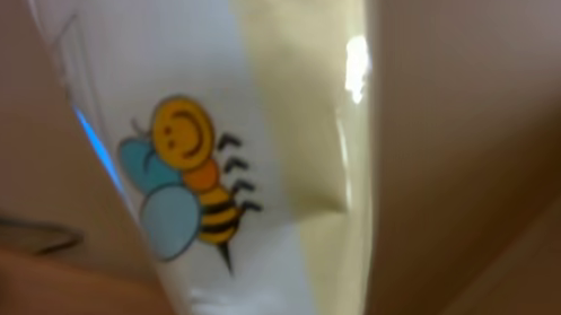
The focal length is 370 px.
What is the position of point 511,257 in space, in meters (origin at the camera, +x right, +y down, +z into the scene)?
(0.439, 0.191, 0.677)

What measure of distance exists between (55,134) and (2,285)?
134 mm

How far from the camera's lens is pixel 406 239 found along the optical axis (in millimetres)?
580

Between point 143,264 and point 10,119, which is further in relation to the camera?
point 143,264

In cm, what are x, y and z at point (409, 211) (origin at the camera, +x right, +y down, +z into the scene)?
(19.4, 8.2, 54.6)

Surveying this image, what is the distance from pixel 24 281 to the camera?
0.336 m

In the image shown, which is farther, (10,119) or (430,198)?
(430,198)

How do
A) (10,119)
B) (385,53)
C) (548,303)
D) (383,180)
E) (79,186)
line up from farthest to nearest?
1. (548,303)
2. (383,180)
3. (385,53)
4. (79,186)
5. (10,119)

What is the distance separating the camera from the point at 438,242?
612mm

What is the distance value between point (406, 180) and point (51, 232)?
0.434 meters

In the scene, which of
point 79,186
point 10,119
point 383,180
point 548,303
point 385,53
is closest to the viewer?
point 10,119

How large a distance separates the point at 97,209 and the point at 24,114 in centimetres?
11.7

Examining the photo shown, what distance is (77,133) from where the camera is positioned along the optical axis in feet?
1.121

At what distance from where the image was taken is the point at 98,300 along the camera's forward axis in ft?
1.216

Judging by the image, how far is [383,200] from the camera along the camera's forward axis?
0.517m

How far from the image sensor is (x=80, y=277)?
14.90 inches

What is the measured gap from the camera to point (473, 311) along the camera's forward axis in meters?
0.678

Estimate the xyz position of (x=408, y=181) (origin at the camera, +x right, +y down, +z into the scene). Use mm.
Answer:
(182, 34, 514)

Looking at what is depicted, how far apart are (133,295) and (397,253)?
15.53 inches

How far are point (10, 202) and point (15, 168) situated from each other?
0.124 ft

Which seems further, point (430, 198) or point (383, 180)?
point (430, 198)

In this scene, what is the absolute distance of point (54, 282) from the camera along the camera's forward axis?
1.164 ft

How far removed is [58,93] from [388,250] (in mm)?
490
